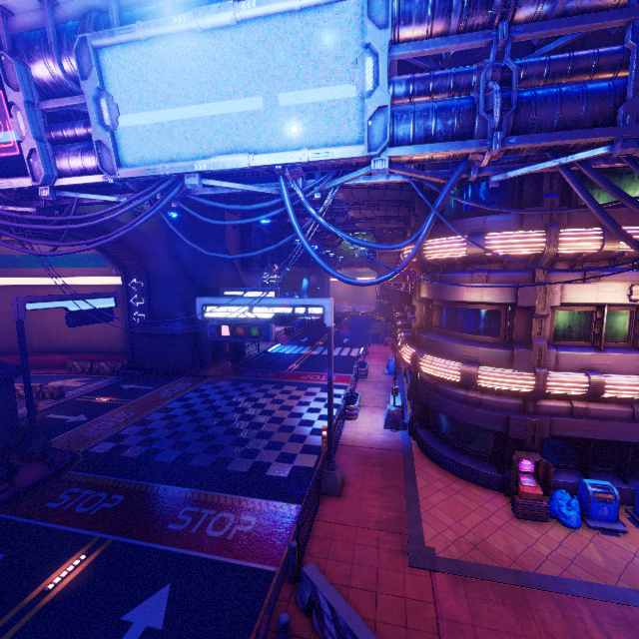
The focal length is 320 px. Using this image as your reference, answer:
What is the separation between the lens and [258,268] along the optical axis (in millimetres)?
29062

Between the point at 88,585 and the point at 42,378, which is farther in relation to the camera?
the point at 42,378

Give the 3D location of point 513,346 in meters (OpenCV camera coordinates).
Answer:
(6.84, 0.97, 11.25)

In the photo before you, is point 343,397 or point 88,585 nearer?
point 88,585

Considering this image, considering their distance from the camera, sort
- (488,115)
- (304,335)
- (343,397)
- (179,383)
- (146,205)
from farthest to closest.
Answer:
(304,335)
(179,383)
(343,397)
(146,205)
(488,115)

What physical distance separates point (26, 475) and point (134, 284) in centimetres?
1802

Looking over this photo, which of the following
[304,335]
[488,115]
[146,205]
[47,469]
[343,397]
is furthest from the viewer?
[304,335]

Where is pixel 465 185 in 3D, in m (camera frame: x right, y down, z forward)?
(5.62, -5.16, 12.27)

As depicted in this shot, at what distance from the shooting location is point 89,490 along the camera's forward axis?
1245 cm

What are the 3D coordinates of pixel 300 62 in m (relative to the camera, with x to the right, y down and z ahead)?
(-0.41, -5.46, 6.78)

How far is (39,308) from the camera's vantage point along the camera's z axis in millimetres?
14672

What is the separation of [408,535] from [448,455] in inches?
168

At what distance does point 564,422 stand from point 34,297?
2220 cm

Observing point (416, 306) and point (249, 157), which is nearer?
point (249, 157)

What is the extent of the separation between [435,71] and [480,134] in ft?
7.48

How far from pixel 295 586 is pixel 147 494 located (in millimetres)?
7102

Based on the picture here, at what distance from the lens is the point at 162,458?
1464 cm

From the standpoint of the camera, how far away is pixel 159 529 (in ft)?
34.3

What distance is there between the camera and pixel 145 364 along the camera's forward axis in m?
28.2

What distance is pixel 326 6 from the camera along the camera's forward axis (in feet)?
21.0

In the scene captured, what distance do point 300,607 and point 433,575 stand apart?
3630 millimetres

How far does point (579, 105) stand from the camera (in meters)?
6.81

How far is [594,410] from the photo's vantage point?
1122cm
